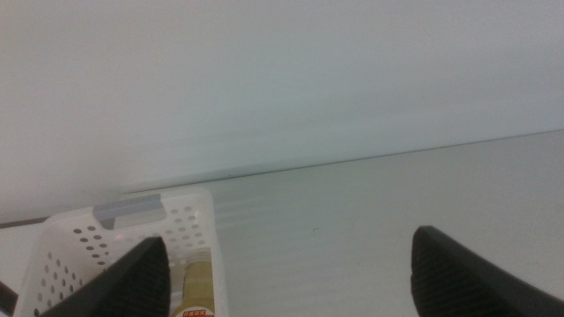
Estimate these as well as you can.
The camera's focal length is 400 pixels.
In the direction the gripper is pointing, how far off is the yellow-liquid bottle located at (198, 282)?
A) 573 millimeters
B) 1145 millimeters
C) 143 millimeters
D) 287 millimeters
Answer: D) 287 millimeters
Tell me the horizontal and vertical moves to align the end effector with the yellow-liquid bottle located at (198, 282).
A) right by 103 millimeters, down by 240 millimeters
B) right by 103 millimeters, up by 240 millimeters
C) left by 103 millimeters, down by 240 millimeters
D) left by 103 millimeters, up by 240 millimeters
Answer: C) left by 103 millimeters, down by 240 millimeters
